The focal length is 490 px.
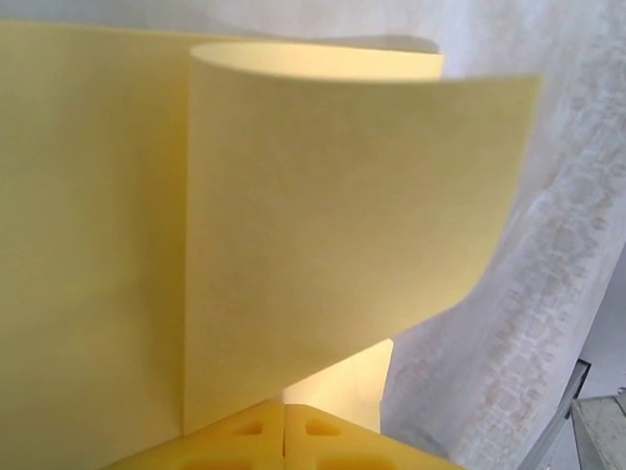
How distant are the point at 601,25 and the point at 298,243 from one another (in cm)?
14.6

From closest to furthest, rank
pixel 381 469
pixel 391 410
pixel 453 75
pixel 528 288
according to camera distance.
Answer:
1. pixel 381 469
2. pixel 453 75
3. pixel 391 410
4. pixel 528 288

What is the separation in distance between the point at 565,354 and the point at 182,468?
394mm

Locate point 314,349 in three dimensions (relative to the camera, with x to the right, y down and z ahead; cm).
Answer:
(0.0, 2.1, 9.1)

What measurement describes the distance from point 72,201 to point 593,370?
2.173ft

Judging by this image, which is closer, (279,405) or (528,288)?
(279,405)

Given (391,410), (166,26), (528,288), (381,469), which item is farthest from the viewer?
(528,288)

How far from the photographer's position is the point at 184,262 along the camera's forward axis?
0.063 m

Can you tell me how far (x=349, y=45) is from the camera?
0.239ft

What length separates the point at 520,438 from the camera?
376 millimetres

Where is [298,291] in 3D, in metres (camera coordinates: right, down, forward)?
(-0.003, 0.009, 0.081)

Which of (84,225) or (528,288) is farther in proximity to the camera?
(528,288)

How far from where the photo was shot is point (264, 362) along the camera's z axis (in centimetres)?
8.2

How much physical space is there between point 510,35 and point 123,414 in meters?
0.110

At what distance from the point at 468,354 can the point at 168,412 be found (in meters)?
0.141

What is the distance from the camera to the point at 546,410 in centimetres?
43.6

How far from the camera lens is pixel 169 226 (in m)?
0.059

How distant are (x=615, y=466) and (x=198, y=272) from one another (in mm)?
97

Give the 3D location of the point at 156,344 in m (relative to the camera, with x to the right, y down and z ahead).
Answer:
(-0.021, 0.015, 0.064)

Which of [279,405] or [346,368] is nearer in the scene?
[279,405]

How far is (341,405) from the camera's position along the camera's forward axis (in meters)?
0.117

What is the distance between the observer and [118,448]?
6.4 cm

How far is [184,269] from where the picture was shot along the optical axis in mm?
63
